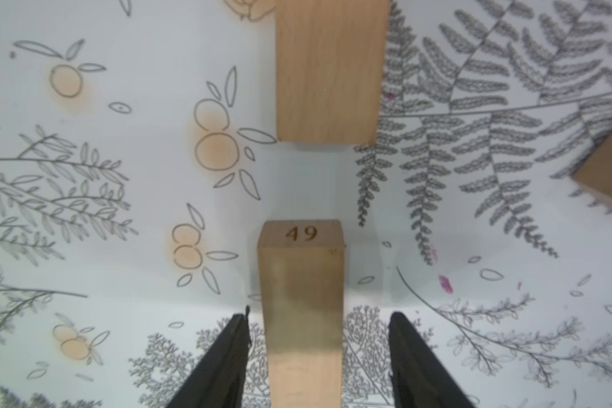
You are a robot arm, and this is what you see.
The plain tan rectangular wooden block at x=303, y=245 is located 3.3 centimetres from the end effector's fingertips.
